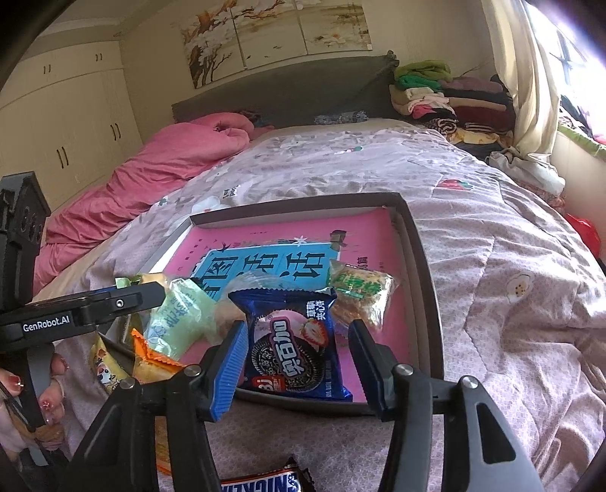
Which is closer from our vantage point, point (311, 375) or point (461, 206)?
point (311, 375)

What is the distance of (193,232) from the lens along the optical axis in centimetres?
32.6

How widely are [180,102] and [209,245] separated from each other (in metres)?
2.476

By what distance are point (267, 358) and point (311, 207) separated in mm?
207

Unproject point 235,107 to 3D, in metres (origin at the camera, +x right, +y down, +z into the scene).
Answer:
(-0.595, -1.429, 1.705)

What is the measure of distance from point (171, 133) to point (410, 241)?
82.2cm

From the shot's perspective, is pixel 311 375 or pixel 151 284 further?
pixel 151 284

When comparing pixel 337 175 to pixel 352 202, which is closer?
pixel 352 202

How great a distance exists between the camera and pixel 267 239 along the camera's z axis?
0.910ft

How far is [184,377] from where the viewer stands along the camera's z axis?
6.7 cm

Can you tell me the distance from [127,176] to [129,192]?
0.062 meters

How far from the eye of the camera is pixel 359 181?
1.304 ft

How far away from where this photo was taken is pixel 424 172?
0.387 metres

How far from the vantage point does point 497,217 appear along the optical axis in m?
0.214

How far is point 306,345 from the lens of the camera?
0.382 feet

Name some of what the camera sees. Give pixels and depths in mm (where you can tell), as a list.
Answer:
- tray (424, 288): 146 mm
- Oreo pack (294, 343): 117 mm
- bed (511, 303)

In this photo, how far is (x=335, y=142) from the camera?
703 millimetres

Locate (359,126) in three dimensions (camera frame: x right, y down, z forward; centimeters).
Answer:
(36.6, -85.6, 122.2)
